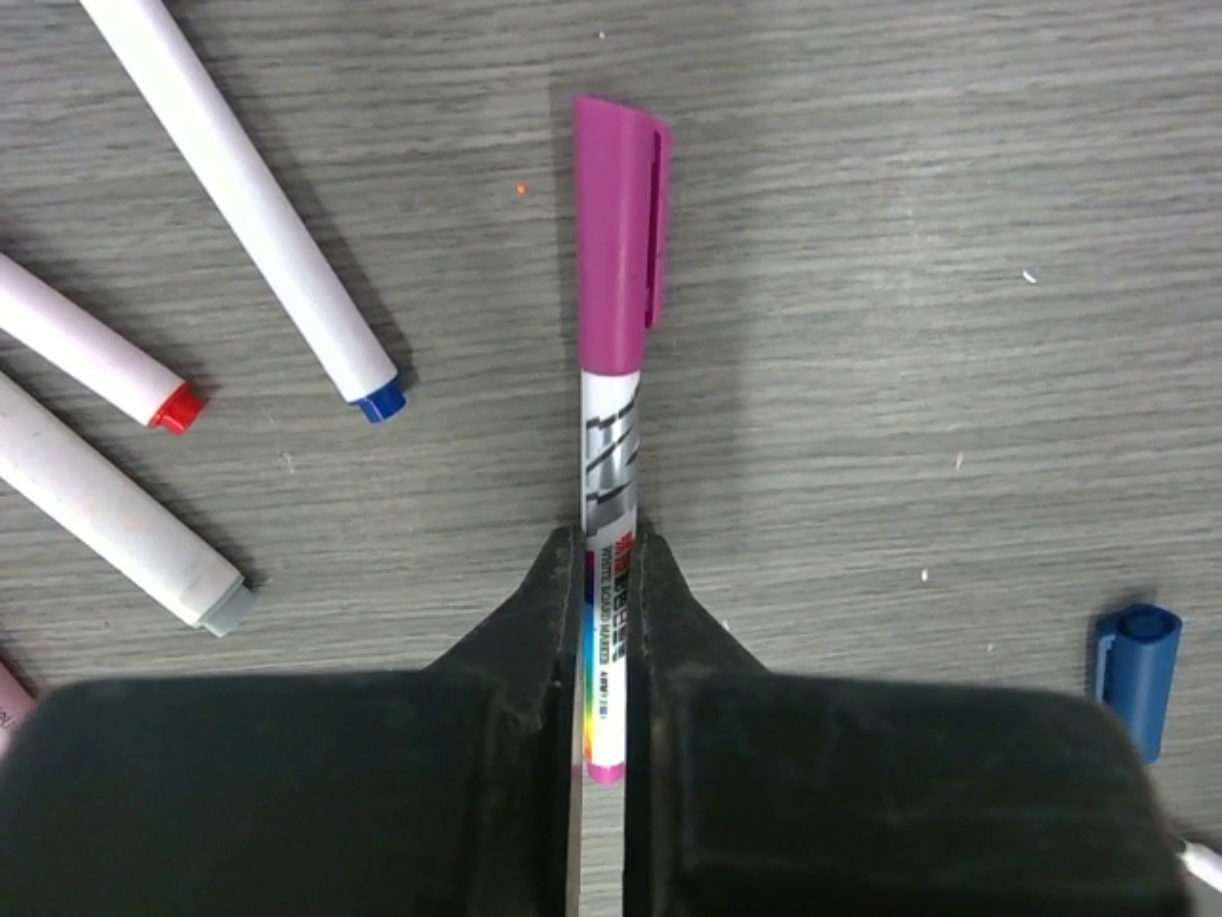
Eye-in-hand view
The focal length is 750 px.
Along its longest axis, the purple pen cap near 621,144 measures 0.040 m.
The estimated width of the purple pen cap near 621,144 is 0.013 m.
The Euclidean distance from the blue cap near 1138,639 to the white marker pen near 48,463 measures 0.213 m.
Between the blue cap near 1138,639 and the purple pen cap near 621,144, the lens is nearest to the purple pen cap.
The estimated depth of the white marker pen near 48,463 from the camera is 0.129 m.
